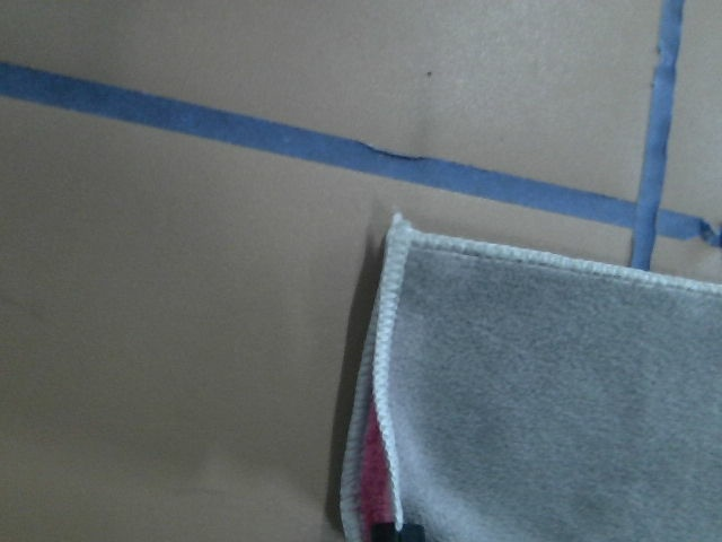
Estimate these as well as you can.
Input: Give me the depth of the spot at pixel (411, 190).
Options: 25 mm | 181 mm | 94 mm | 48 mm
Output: 181 mm
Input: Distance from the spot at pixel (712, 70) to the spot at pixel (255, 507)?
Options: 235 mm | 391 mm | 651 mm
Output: 235 mm
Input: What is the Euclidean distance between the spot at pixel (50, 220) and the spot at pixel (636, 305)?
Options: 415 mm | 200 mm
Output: 200 mm
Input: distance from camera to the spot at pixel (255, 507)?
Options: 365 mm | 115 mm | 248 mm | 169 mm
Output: 169 mm
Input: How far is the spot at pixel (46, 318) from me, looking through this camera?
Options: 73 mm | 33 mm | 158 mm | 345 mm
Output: 158 mm
